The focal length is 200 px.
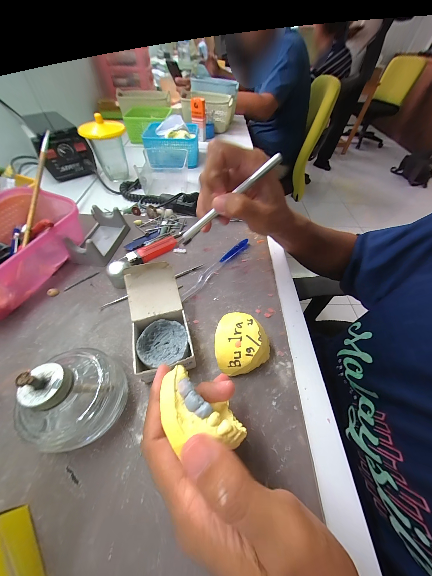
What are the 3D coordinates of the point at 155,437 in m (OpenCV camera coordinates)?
(-0.035, 0.086, 0.113)

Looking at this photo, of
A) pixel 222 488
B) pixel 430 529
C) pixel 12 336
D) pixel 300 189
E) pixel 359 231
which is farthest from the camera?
pixel 359 231

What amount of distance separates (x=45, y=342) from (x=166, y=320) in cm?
14.1

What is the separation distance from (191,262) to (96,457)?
235 millimetres

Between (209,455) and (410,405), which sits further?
(410,405)

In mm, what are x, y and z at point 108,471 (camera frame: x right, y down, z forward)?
(-87, 148, 159)

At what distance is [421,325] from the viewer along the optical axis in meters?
0.19

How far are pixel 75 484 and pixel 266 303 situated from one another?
0.810ft

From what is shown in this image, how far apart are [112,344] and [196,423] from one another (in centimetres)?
15.4

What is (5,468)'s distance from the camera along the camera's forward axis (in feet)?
0.52

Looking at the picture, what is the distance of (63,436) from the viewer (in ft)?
0.49

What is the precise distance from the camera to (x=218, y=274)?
29.0 centimetres

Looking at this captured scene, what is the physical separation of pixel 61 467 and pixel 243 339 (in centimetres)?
18.3

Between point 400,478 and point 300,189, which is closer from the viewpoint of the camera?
point 400,478

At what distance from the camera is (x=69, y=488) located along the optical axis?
15.2cm

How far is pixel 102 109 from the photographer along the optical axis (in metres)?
0.71

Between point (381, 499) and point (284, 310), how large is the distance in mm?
189

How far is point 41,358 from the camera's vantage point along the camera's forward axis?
211mm

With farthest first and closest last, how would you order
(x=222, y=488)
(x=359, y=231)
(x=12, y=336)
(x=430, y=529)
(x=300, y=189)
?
1. (x=359, y=231)
2. (x=300, y=189)
3. (x=12, y=336)
4. (x=430, y=529)
5. (x=222, y=488)

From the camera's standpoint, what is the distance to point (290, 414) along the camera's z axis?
186mm

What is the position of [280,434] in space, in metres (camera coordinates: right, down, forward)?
(0.058, 0.132, 0.177)

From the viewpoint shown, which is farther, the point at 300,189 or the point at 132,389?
the point at 300,189

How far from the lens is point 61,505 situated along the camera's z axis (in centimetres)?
14.7
